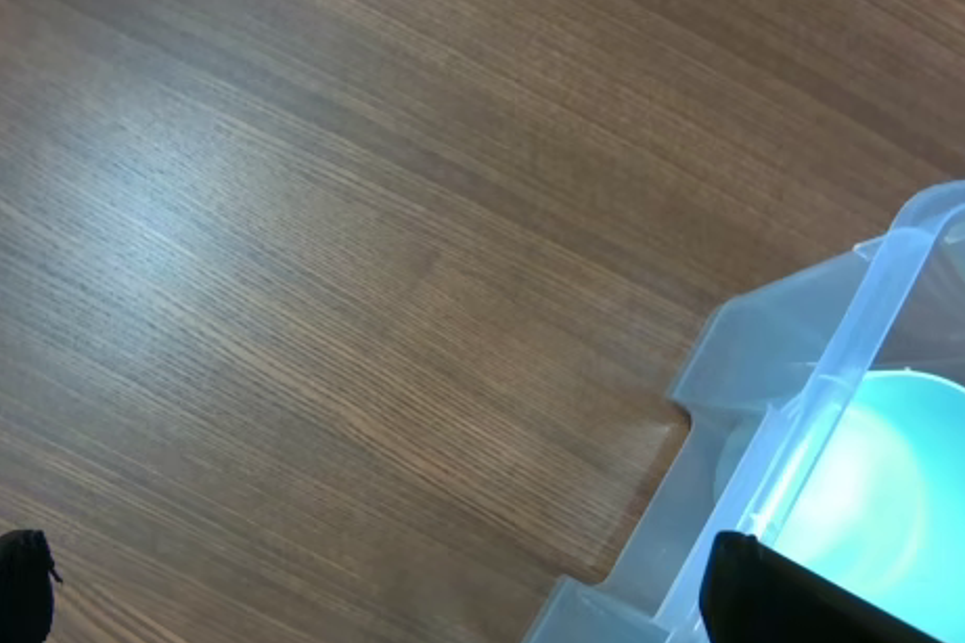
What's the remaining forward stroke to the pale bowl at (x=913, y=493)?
182 millimeters
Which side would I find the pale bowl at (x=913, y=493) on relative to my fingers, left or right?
right
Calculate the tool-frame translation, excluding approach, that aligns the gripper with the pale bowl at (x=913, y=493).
253 millimeters right, 141 millimeters down
